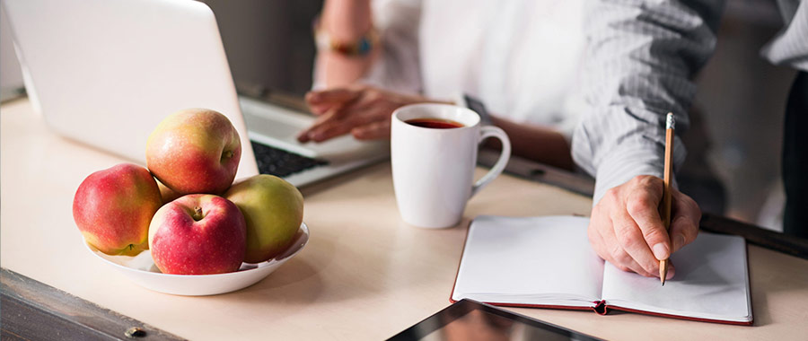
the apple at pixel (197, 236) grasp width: 7.7 cm
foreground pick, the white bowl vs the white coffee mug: The white bowl
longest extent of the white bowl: 17.2 cm
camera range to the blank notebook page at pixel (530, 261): 97.4 cm
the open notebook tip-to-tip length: 24.7 cm
